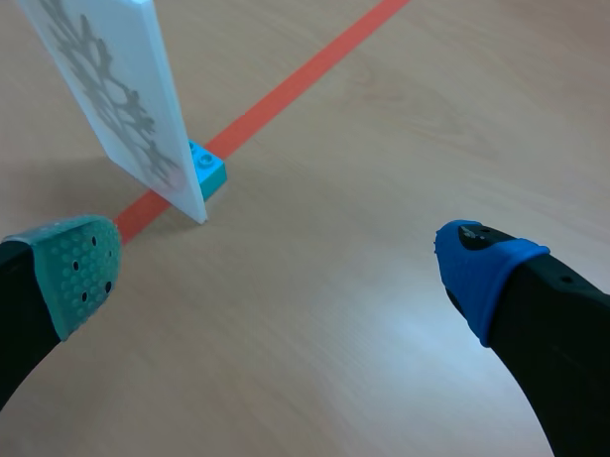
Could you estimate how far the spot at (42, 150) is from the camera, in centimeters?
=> The depth is 28.1 centimeters.
